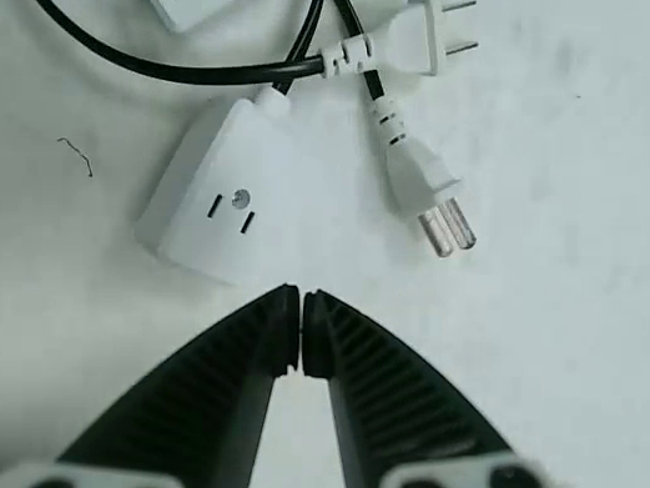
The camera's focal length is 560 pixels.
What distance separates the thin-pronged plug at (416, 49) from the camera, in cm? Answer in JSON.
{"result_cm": 16.3}
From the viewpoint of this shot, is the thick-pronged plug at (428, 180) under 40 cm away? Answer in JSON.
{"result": true}
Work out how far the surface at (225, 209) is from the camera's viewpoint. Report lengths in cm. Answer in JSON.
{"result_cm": 15.1}
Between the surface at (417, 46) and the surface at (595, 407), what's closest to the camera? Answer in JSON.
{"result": "surface at (417, 46)"}
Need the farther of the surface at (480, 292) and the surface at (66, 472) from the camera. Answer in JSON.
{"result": "surface at (480, 292)"}
